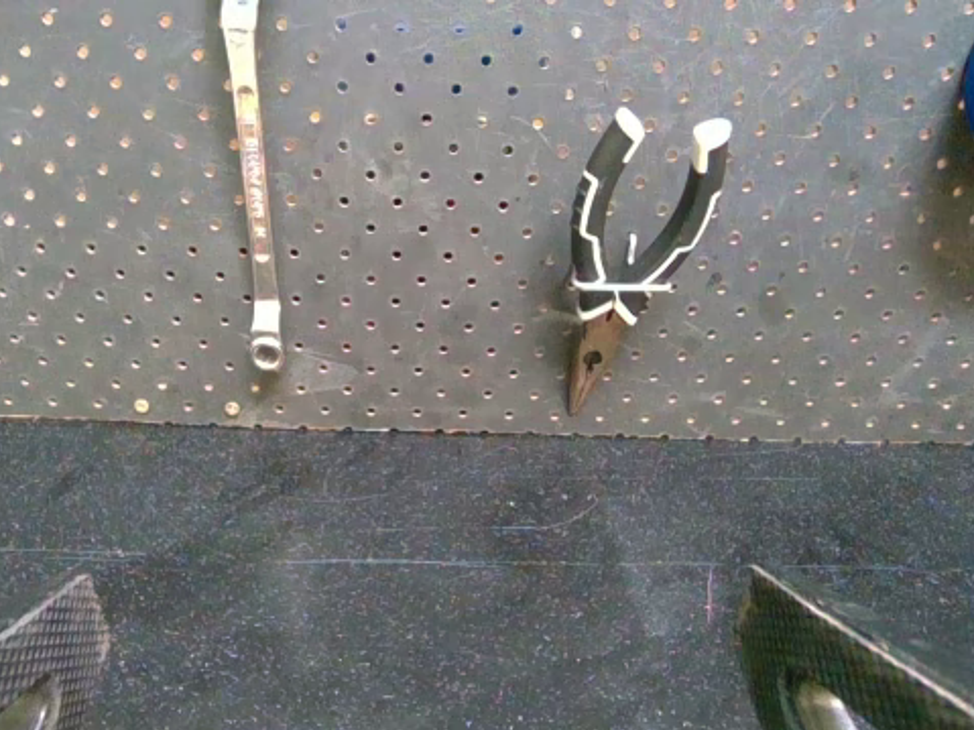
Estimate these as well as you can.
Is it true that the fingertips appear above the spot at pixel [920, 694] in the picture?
yes
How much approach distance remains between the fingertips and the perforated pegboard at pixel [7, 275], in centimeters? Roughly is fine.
24 cm
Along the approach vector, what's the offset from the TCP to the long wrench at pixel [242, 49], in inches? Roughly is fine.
9 in
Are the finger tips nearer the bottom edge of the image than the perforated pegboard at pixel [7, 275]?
yes
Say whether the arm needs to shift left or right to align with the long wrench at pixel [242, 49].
left
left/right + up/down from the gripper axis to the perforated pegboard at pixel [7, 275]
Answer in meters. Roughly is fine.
left: 0.22 m, then down: 0.04 m
